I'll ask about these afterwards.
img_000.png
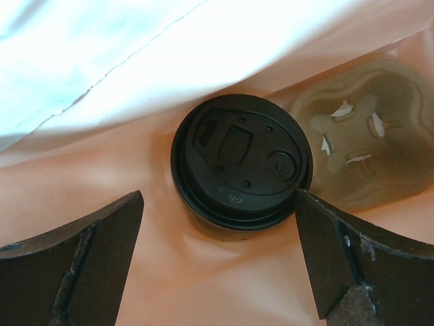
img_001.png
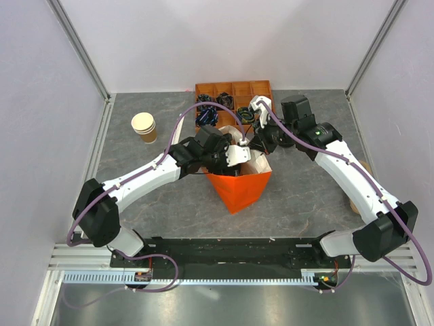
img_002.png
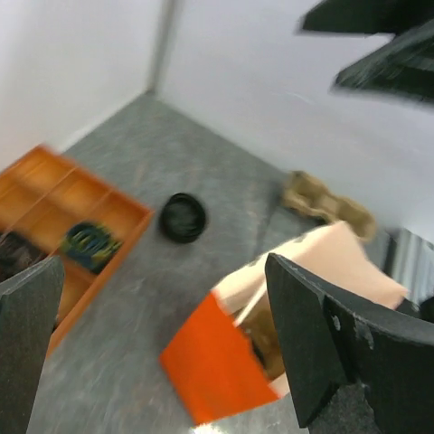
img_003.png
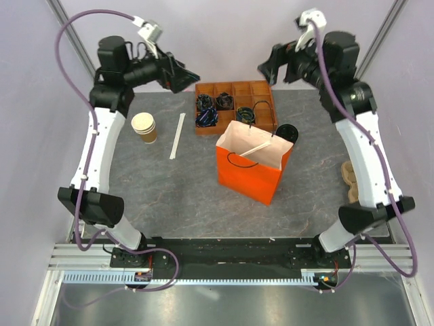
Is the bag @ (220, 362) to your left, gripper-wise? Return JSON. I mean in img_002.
{"answer": false}
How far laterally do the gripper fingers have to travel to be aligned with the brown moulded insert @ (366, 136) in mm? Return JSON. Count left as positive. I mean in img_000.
{"left_mm": -103}
